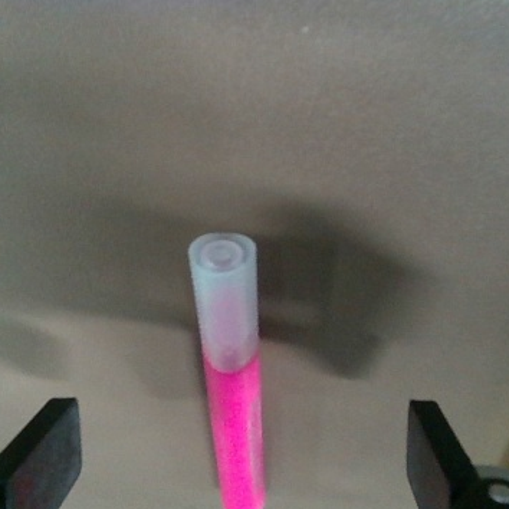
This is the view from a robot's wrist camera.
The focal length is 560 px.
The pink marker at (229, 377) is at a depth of 14.6 cm.
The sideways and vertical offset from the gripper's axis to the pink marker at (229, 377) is 0.2 cm to the left and 2.4 cm up.
